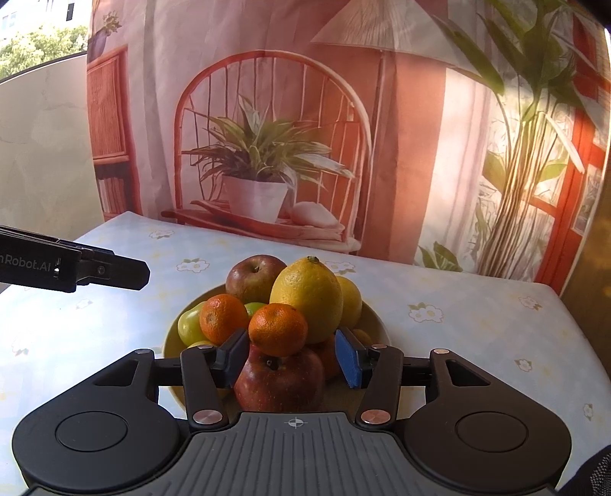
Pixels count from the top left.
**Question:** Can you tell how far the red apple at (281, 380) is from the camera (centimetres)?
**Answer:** roughly 16 centimeters

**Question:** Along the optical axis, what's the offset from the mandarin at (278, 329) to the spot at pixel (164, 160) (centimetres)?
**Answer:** roughly 40 centimeters

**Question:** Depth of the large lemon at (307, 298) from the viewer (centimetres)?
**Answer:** roughly 19 centimeters

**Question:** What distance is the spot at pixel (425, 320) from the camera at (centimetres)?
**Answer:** roughly 29 centimeters

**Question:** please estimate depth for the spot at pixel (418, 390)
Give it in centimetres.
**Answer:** roughly 20 centimeters

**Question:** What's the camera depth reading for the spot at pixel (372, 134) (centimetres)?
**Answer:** roughly 42 centimeters

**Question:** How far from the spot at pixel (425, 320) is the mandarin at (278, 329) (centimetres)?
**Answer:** roughly 20 centimeters

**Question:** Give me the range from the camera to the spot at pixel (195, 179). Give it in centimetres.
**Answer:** roughly 57 centimeters

